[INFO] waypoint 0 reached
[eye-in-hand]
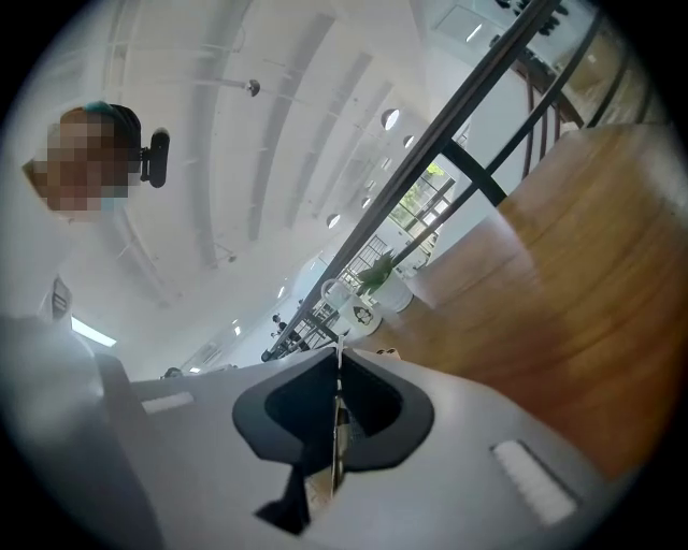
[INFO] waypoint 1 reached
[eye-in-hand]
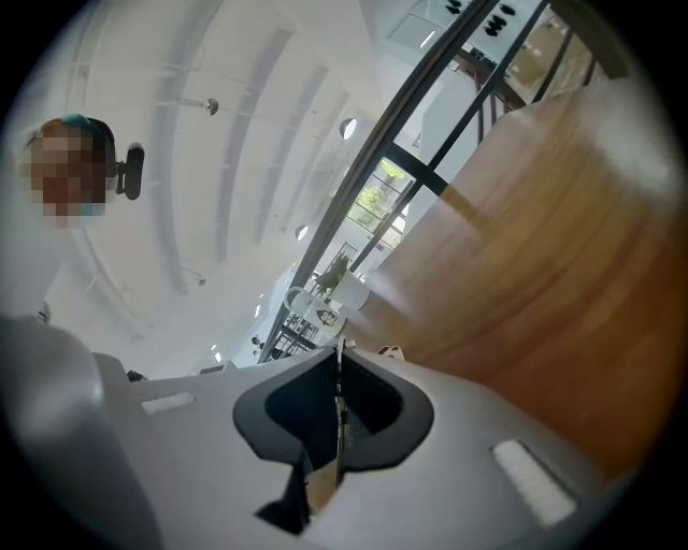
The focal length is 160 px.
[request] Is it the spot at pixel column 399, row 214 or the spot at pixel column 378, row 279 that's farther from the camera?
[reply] the spot at pixel column 399, row 214
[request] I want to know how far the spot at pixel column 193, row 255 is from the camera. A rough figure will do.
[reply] 10 feet
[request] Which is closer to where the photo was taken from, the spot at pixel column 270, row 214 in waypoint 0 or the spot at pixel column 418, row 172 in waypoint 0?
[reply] the spot at pixel column 418, row 172 in waypoint 0
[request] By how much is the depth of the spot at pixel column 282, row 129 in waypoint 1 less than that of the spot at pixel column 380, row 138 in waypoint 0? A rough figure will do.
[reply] 5 feet
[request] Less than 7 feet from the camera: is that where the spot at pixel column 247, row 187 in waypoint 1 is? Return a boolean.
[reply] false
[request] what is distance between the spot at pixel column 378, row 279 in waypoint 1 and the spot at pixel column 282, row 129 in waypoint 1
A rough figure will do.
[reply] 14 feet
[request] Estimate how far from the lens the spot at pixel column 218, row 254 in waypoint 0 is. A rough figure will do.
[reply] 12 feet
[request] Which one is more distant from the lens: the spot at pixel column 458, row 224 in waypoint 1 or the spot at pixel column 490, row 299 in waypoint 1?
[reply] the spot at pixel column 458, row 224 in waypoint 1
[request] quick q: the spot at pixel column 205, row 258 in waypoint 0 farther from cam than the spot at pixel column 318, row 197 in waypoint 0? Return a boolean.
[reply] false
